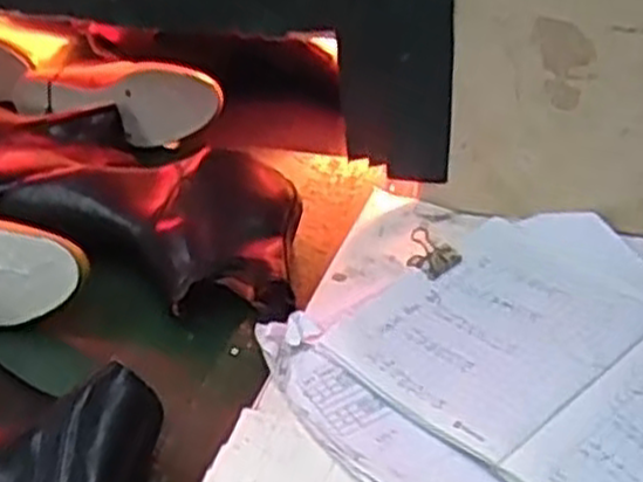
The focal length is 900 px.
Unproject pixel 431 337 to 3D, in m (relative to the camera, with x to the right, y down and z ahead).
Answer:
(0.076, 0.067, 0.631)

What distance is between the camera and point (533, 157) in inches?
28.16

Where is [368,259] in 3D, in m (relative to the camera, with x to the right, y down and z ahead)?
(0.037, 0.014, 0.721)

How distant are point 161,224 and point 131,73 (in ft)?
0.831

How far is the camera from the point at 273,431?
0.577 meters

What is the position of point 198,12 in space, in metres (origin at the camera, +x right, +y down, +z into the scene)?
(-0.103, -0.192, 0.755)

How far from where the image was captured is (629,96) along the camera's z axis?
66.4cm

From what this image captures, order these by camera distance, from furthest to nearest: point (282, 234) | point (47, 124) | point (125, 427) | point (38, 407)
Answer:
1. point (47, 124)
2. point (282, 234)
3. point (38, 407)
4. point (125, 427)

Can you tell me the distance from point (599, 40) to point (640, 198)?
0.448ft

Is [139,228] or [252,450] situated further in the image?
[139,228]

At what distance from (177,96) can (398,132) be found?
0.292m

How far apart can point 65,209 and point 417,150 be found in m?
0.314

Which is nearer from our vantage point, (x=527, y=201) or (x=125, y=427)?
(x=125, y=427)

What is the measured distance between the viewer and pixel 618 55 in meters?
0.640

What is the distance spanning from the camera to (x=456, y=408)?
575 mm

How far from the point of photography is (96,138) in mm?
920

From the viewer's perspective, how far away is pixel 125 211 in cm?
78.9

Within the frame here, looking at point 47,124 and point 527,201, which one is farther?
point 47,124

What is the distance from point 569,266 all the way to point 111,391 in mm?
348

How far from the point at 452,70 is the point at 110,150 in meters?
0.380

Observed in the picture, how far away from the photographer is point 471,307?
0.656 metres

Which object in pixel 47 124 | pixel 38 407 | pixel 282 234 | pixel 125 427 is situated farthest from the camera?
pixel 47 124

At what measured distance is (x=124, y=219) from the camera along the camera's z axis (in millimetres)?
769
